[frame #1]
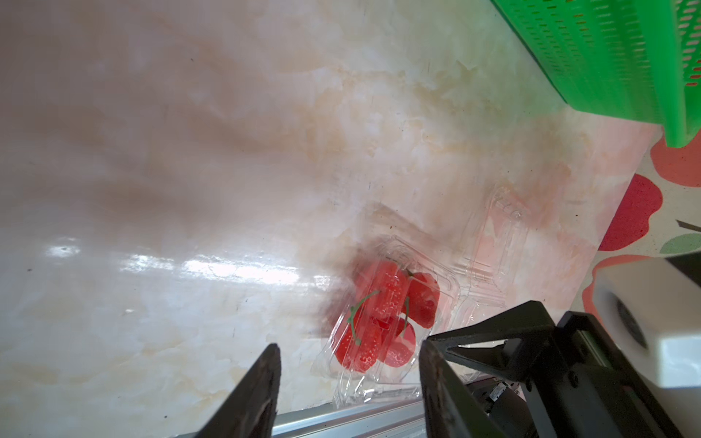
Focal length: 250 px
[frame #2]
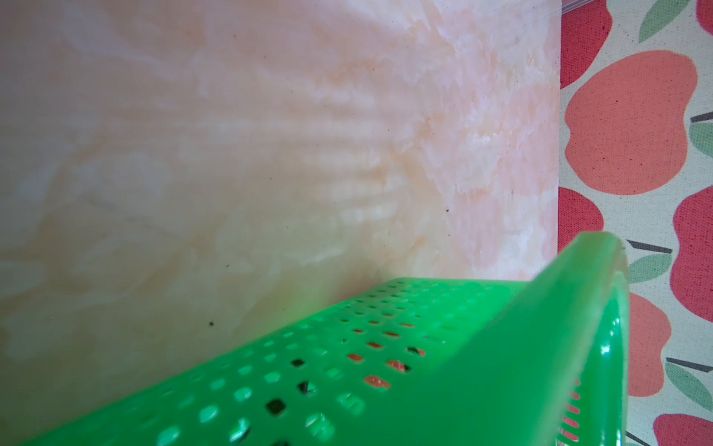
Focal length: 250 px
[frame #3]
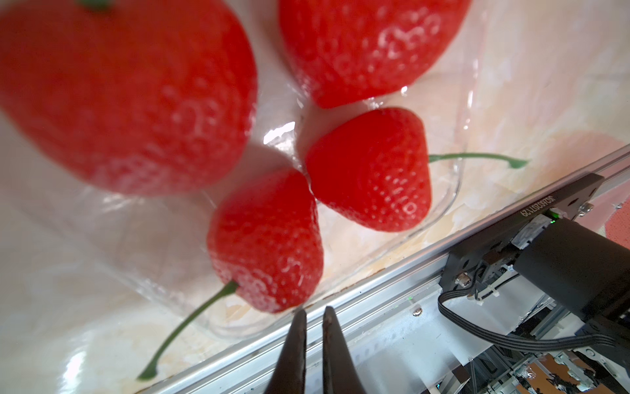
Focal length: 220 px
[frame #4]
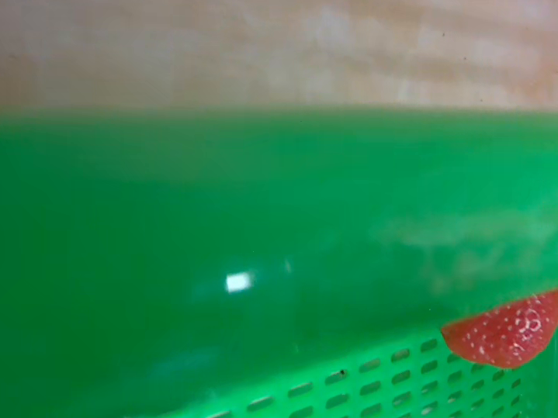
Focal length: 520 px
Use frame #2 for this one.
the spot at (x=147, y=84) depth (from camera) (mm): 79
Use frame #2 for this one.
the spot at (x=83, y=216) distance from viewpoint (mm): 72
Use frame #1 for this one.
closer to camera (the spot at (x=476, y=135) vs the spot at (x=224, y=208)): spot at (x=224, y=208)
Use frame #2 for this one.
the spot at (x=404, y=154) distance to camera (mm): 157
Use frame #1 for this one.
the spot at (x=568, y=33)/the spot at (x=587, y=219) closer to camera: spot at (x=568, y=33)
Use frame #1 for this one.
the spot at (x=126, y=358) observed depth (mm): 132
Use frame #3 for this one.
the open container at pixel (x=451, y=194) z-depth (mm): 141
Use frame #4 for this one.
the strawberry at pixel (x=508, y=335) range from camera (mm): 142
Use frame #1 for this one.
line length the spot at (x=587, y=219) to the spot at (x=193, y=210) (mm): 611
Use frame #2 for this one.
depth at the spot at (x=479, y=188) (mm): 223
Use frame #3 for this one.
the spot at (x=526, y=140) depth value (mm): 145
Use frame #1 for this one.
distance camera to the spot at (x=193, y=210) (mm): 129
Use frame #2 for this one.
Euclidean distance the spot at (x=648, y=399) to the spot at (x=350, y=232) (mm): 641
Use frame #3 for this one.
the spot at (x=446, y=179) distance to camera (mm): 129
